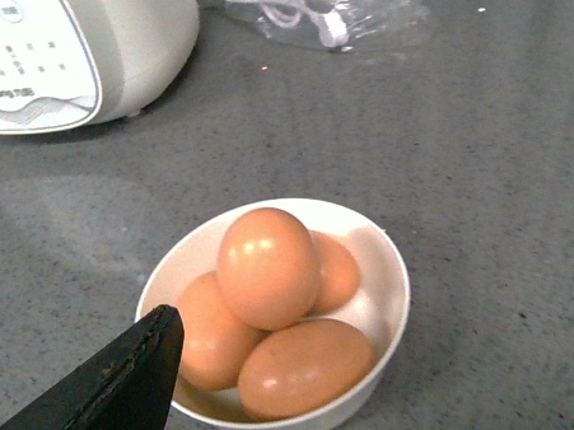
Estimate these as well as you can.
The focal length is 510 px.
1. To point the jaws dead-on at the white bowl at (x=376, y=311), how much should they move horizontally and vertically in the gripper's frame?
Right by 11 millimeters, down by 94 millimeters.
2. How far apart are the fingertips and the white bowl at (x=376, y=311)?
143 millimeters.
